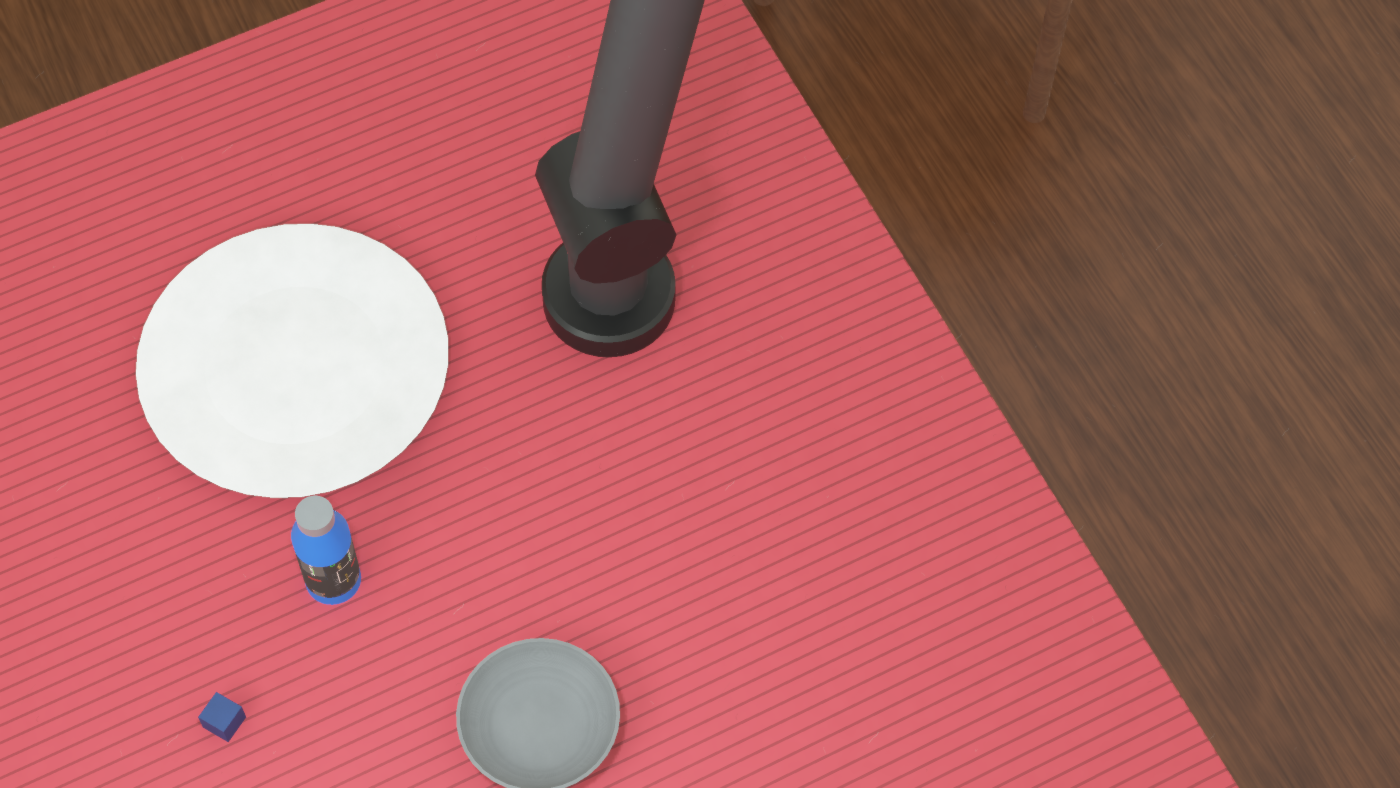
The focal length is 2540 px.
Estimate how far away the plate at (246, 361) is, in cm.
218.8
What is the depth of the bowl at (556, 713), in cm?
204.1
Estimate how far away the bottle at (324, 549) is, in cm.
197.1
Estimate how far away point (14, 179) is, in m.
2.300
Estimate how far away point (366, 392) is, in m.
2.200
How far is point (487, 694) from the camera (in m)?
2.065
